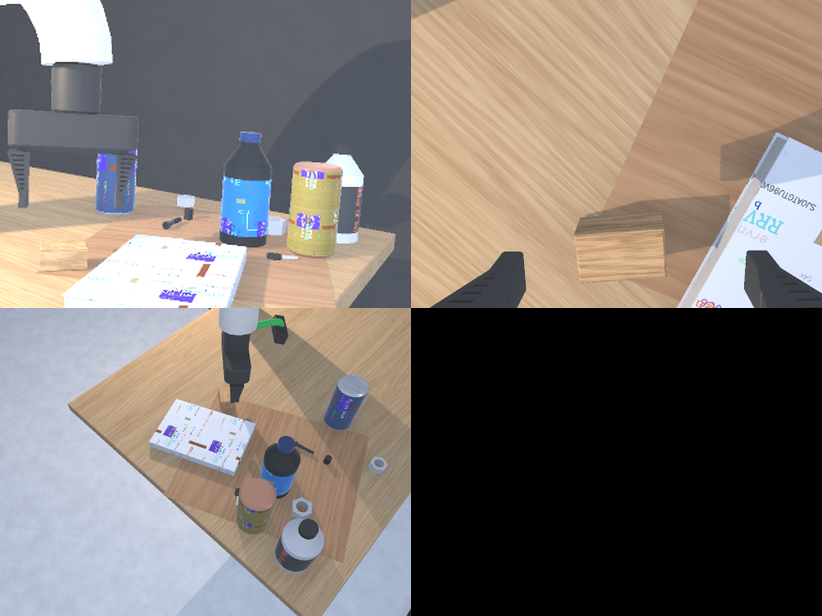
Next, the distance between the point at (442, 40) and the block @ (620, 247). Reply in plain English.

Roughly 15.5 centimeters in a straight line.

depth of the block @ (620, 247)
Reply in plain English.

19.2 centimeters or so.

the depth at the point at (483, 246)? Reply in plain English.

22.6 centimeters, roughly.

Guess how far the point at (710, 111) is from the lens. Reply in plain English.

I'd estimate 19.8 centimeters.

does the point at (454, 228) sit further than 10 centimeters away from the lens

yep

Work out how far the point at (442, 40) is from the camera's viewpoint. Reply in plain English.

Maybe 19.7 centimeters.

